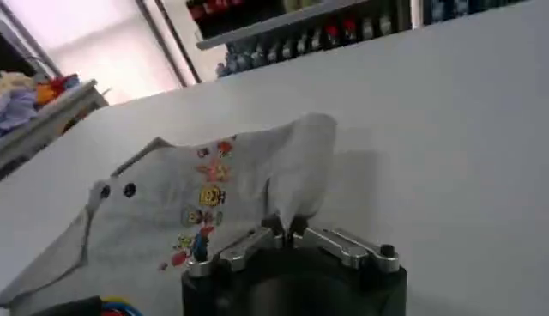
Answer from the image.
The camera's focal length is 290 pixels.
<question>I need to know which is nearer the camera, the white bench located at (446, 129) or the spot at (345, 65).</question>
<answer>The white bench located at (446, 129)</answer>
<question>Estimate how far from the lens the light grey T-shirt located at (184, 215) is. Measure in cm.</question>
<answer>~27.5 cm</answer>
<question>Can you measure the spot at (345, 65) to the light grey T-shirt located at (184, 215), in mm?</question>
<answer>~323 mm</answer>
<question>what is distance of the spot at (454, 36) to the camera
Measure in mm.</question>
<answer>~393 mm</answer>
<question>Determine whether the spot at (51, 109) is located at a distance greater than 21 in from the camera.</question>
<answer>Yep</answer>
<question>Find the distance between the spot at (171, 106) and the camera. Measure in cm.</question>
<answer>~57.3 cm</answer>
